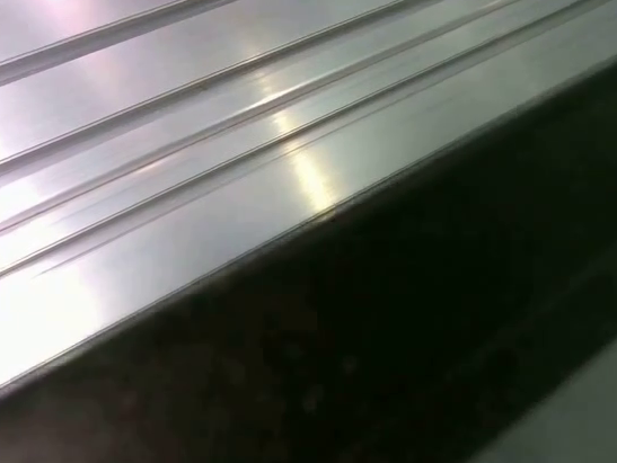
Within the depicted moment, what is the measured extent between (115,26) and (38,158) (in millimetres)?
66

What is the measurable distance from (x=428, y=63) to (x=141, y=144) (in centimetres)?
14.1

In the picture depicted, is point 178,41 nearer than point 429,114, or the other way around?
point 178,41

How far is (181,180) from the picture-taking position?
181 mm

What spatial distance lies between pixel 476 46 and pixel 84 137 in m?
0.192

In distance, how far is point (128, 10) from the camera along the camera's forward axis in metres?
0.192

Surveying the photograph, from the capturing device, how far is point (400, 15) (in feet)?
0.735

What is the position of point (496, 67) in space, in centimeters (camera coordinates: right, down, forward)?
(9.5, -8.3, 22.9)

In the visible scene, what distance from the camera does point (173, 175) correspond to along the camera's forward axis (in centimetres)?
18.1

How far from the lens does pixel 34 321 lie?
15.8 cm

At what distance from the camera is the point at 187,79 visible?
0.191 meters

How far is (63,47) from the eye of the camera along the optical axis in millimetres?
181

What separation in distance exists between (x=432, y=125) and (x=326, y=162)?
0.057 m

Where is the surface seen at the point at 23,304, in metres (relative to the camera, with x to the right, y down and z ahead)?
(-0.104, 0.027, 0.158)

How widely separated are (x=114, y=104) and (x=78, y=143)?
0.072ft

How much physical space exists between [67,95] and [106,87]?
0.015m

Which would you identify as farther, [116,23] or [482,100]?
[482,100]

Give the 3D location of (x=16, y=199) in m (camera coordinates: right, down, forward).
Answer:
(-0.110, -0.012, 0.165)

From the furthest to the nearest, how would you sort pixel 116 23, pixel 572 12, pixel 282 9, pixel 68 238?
pixel 572 12 > pixel 282 9 > pixel 116 23 > pixel 68 238

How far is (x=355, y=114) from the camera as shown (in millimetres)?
206

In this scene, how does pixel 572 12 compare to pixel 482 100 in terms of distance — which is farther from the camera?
pixel 572 12

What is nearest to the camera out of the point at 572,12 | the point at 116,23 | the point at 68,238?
the point at 68,238

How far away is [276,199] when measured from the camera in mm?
189
